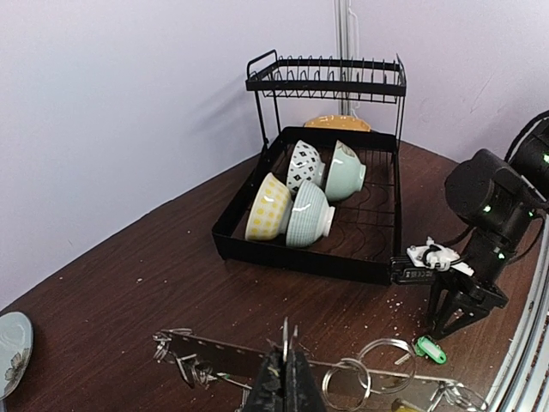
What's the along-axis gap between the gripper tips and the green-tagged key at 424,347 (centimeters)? About 16 cm
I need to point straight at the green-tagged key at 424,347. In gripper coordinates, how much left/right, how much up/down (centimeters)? Right 18 cm, then down 20 cm
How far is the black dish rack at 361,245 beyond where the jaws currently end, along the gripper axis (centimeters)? About 35 cm
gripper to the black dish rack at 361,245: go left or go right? Right
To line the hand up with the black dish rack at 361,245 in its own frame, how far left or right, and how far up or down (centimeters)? Right 13 cm, then down 16 cm
